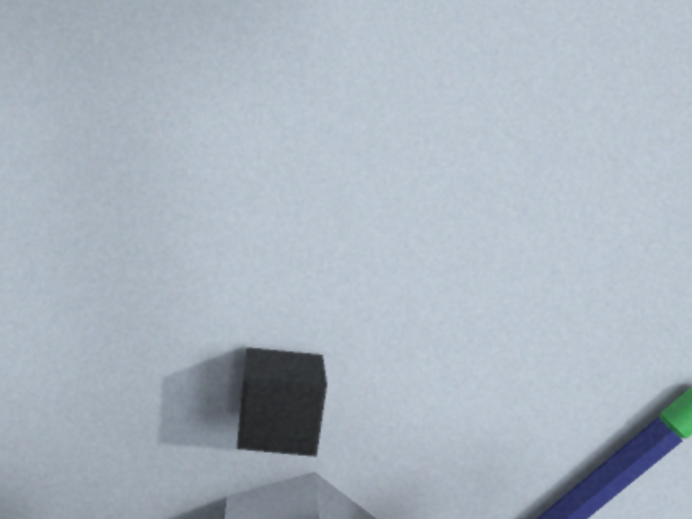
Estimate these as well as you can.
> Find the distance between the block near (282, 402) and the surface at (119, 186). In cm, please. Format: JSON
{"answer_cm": 5.5}
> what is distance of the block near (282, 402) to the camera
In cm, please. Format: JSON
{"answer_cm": 14.8}
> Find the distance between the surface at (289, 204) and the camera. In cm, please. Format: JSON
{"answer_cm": 15.3}
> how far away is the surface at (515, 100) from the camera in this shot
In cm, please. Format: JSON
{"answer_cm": 15.2}
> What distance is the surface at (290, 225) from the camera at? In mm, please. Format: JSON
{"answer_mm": 155}
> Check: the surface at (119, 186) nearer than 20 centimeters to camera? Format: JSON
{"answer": true}
